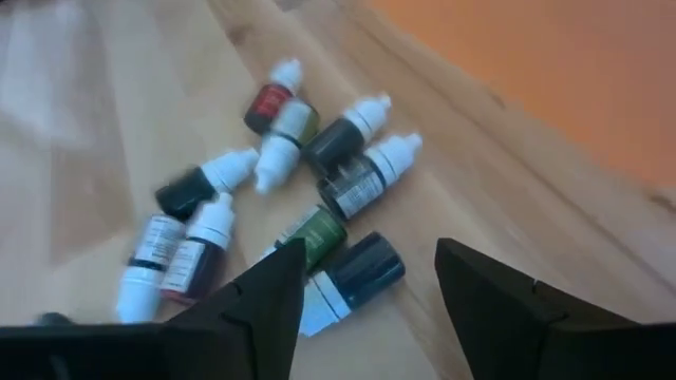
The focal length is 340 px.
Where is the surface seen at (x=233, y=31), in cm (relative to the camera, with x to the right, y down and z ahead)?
(-7.6, -11.6, 24.7)

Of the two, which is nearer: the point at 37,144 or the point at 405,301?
the point at 405,301

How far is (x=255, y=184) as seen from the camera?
16.6cm

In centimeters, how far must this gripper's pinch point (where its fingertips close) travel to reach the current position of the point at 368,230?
3.2

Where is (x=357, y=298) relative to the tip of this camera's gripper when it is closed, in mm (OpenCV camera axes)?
(-4, 18, 8)

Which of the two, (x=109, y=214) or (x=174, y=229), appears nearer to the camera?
(x=174, y=229)

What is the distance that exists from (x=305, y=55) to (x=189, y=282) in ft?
0.494

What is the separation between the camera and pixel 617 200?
127mm

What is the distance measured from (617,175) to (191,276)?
16.7 cm

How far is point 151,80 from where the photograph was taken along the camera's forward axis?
0.768 ft

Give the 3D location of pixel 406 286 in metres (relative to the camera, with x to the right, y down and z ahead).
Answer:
(0.025, 0.035, 0.126)

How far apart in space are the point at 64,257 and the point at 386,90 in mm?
182

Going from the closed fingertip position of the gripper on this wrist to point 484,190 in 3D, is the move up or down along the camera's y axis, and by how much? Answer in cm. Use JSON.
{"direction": "up", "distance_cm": 1.9}

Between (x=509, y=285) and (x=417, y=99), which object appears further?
(x=417, y=99)

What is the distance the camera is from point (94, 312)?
0.146 metres

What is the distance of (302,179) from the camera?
0.528 ft

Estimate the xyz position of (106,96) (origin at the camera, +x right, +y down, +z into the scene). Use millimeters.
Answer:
(-161, -66, 235)

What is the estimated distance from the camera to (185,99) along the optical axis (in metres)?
0.214

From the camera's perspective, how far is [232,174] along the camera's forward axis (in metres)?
0.156

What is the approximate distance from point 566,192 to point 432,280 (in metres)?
0.063

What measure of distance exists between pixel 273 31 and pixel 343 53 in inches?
2.49

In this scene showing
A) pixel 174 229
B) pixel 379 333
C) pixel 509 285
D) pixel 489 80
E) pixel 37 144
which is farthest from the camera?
pixel 37 144

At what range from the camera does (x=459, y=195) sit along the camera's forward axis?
0.462ft

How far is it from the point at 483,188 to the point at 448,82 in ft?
0.214

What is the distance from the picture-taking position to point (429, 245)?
132 mm

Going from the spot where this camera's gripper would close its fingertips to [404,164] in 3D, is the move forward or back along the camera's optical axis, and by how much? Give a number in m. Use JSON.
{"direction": "forward", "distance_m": 0.033}

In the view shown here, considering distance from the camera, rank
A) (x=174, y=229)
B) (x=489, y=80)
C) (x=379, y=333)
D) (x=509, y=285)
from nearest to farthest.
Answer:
(x=509, y=285) < (x=379, y=333) < (x=174, y=229) < (x=489, y=80)
